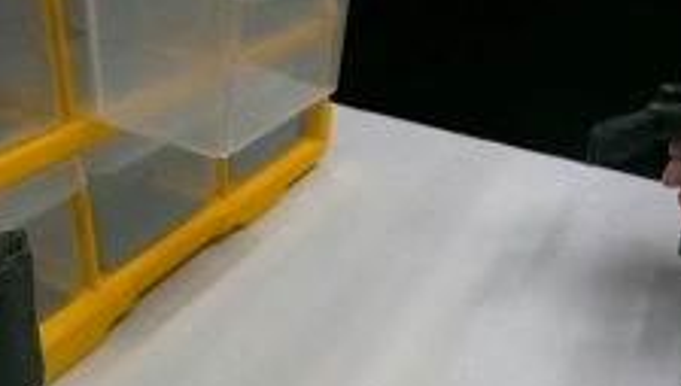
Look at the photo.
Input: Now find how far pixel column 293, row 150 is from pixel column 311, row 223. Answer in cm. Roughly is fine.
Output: 7 cm
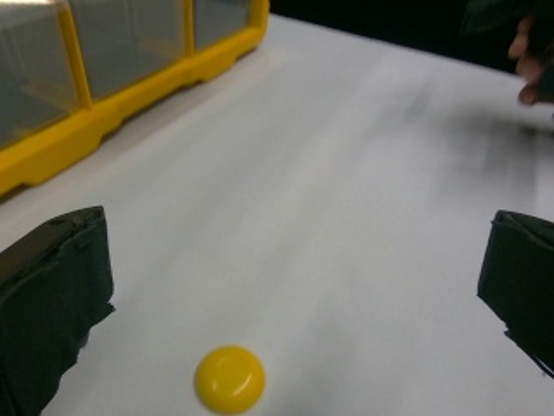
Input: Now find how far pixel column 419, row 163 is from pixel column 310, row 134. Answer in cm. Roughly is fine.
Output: 9 cm
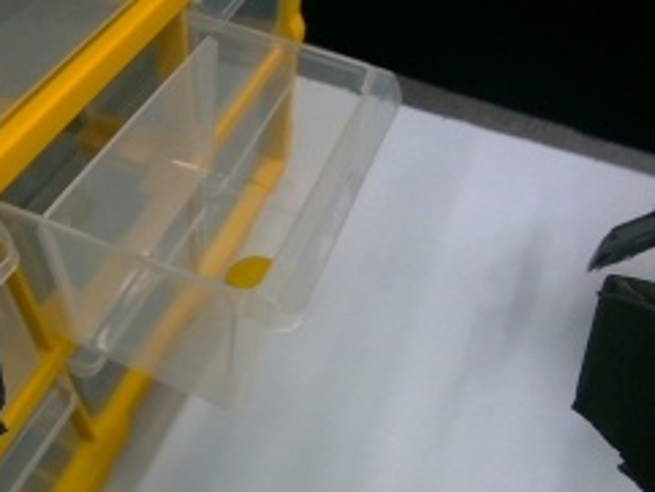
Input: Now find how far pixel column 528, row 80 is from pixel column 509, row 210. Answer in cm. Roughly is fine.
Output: 99 cm
